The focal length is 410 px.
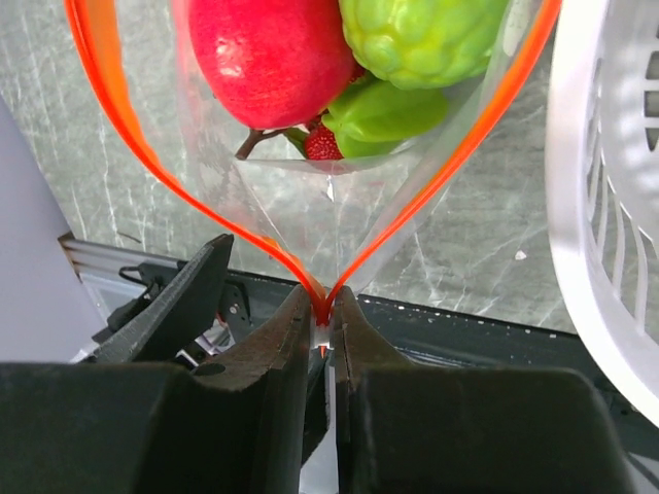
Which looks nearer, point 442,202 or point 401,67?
point 401,67

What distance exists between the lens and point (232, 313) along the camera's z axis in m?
0.549

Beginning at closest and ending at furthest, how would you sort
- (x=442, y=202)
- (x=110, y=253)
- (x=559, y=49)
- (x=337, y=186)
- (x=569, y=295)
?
(x=559, y=49) → (x=569, y=295) → (x=442, y=202) → (x=337, y=186) → (x=110, y=253)

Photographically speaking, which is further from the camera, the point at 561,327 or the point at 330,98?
the point at 561,327

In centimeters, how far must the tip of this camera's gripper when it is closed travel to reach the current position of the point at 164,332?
8.5

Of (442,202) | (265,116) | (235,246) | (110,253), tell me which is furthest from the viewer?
(110,253)

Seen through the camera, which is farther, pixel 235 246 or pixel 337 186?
pixel 235 246

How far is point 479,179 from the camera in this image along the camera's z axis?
1.057 ft

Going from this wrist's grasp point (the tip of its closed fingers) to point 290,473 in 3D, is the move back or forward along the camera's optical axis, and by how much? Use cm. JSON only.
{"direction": "back", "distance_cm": 7.4}

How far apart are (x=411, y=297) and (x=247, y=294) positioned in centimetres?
22.5

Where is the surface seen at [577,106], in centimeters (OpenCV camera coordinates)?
(7.8, -4.5, 13.1)

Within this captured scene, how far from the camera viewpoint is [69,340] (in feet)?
2.374

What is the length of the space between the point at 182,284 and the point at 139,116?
1.162 ft

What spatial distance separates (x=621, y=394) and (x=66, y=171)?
727 millimetres

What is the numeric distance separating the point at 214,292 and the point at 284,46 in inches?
4.80

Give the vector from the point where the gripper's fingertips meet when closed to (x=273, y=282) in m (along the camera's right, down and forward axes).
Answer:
(-0.073, 0.028, 0.347)

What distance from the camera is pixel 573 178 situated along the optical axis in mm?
142

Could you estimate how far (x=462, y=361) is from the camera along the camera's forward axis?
1.379 ft

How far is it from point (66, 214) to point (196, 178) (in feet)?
1.093

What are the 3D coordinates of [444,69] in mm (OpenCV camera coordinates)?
(44, -73, 167)

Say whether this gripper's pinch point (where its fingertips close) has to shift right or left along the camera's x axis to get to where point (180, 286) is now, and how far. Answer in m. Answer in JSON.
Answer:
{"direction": "left", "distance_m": 0.066}

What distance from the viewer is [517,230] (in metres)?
0.328

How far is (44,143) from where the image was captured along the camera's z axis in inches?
22.44

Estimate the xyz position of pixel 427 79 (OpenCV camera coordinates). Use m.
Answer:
(0.039, -0.071, 0.173)

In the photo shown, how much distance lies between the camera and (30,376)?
1.32 inches

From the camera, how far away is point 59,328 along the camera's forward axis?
2.318 feet

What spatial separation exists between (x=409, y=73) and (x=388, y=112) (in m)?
0.042
